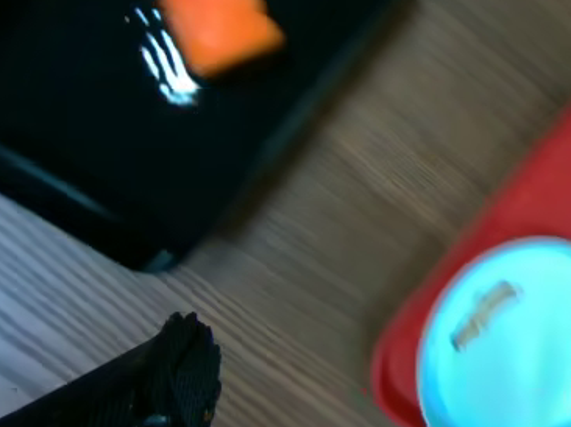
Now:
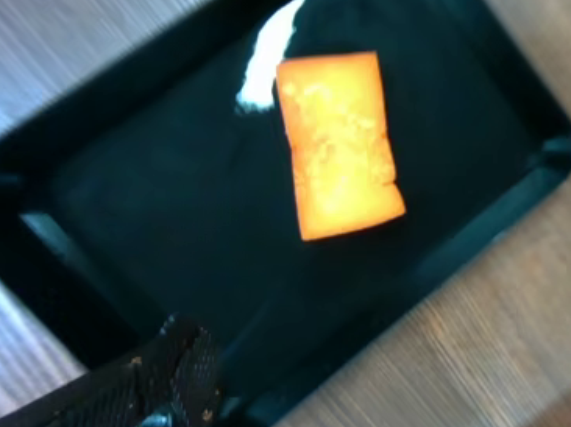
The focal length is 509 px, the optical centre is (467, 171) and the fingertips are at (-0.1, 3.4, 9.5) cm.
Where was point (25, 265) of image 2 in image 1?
out of view
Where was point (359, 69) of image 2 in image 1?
out of view
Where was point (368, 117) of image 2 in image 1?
out of view
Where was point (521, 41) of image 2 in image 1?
out of view
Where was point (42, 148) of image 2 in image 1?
out of view
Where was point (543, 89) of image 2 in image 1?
out of view
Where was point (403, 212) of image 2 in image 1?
[283, 40]
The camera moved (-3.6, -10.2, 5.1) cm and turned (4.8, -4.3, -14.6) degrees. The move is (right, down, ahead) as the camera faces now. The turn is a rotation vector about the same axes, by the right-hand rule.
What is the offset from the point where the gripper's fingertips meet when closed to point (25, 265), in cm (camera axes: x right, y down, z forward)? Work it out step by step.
Match in image 1: out of view, so can't triangulate
Depth ≈ 24.0 cm
Right of the camera ≈ -21.2 cm
Down from the camera ≈ 4.5 cm
From the fingertips = (right, down, depth) - fingertips = (-21.2, 4.5, 24.0) - (-0.1, 3.4, 9.5) = (-21.1, 1.1, 14.5) cm
Between the fingers? no
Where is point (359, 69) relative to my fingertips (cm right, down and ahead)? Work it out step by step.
Match in image 1: out of view, so can't triangulate
Depth ≈ 26.5 cm
Right of the camera = (x - centre x) · depth / focal length = (359 - 467) · 26.5 / 509 = -5.6 cm
Down from the camera = (y - centre y) · depth / focal length = (69 - 171) · 26.5 / 509 = -5.3 cm
From the fingertips = (right, down, depth) - fingertips = (-5.6, -5.3, 26.5) - (-0.1, 3.4, 9.5) = (-5.5, -8.7, 17.0) cm
Between the fingers? no
